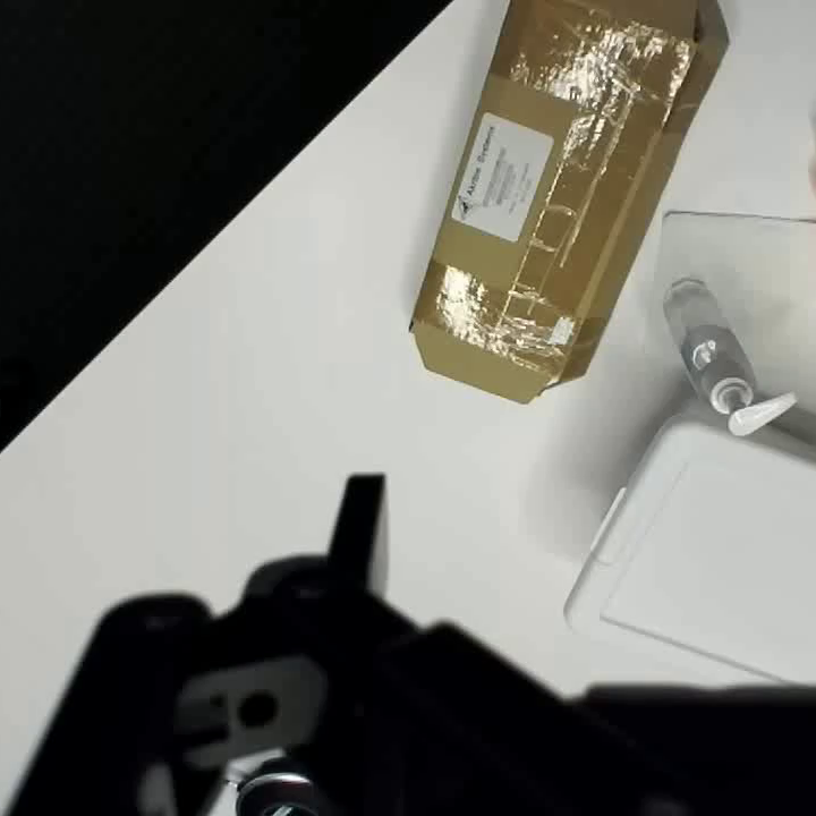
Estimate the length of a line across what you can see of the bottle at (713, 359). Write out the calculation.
True size ≈ 4.4 cm
Endpoints: (689, 379), (738, 340)
Apparent size = √((738 - 689)² + (379 - 340)²) = 63 px
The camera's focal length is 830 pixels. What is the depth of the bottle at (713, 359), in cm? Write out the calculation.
Depth = focal length · true size / apparent size = 830 · 4.4 / 63 = 58.0 cm
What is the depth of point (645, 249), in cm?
64.0
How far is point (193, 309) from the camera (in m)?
0.70
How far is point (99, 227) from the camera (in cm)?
148.1
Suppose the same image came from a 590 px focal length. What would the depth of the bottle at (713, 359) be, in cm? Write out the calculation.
Depth = focal length · true size / apparent size = 590 · 4.4 / 63 = 41.2 cm
